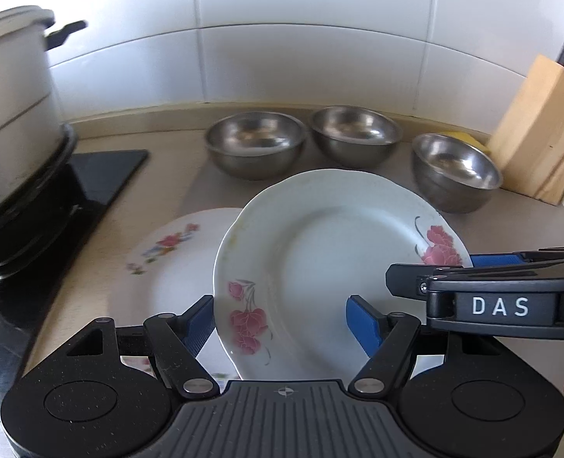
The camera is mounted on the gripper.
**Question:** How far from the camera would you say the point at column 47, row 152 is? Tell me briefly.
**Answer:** Looks like 0.220 m.

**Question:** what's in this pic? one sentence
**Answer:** A black gripper holds a white flower-patterned plate above a kitchen counter with another plate, metal bowls and a pot on a stove.

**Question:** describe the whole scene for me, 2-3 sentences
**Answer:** A black gripper is holding a white plate with pink flowers over a kitchen counter, with another floral plate lying beneath it. Three metal bowls sit toward the back near a white tiled wall. A large pot stands on a black stovetop at the left, and a wooden object is at the right edge.

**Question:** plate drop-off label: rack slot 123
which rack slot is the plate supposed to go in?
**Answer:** The plate goes in rack slot 123.

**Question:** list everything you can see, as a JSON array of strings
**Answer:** ["white plate with pink flowers held in the gripper", "white floral plate on the counter", "three metal bowls", "large pot", "black stovetop", "countertop", "white tiled wall", "wooden object at right", "yellow object behind a bowl", "black gripper"]

